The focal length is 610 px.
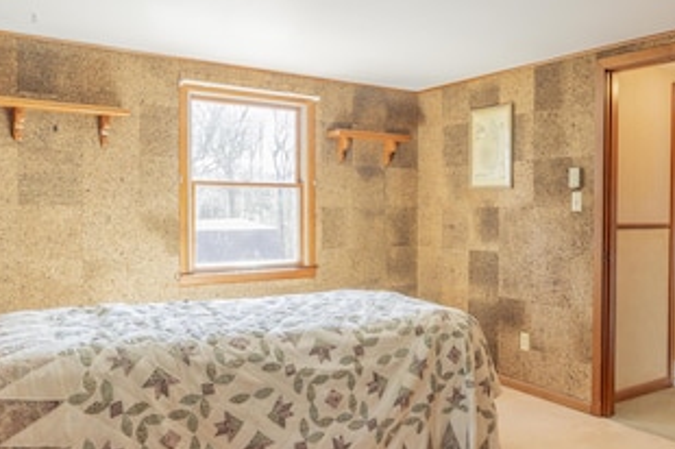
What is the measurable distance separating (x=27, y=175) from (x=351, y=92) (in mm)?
2112

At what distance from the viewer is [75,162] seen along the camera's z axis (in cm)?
353

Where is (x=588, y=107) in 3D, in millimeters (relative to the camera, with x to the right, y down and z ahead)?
(1501, -692, 3440)

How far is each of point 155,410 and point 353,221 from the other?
2565mm

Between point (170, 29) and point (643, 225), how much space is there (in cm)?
307

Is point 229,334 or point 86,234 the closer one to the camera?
point 229,334

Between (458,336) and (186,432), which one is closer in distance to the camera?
(186,432)

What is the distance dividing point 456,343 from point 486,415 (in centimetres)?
34

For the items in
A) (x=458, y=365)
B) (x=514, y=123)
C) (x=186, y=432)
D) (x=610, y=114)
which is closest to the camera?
(x=186, y=432)

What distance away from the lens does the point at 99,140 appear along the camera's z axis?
3.59 m

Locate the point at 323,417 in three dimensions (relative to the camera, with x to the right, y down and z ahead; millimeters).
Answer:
(-39, 715, 2281)

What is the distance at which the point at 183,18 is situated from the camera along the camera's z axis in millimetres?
3101

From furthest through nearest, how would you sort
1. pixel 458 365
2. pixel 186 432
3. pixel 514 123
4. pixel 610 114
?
pixel 514 123, pixel 610 114, pixel 458 365, pixel 186 432

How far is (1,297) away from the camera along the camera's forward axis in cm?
336

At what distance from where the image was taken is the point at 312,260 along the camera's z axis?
4.26 metres

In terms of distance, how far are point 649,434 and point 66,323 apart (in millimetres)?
2891

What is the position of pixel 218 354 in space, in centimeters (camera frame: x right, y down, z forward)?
(-40, 45, 217)

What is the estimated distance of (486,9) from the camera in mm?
2862

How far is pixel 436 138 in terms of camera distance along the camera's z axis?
4567mm

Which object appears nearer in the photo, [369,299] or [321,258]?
[369,299]

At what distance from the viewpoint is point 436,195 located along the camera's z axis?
4.58 m

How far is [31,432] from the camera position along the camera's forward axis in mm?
1907

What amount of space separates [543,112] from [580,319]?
131cm
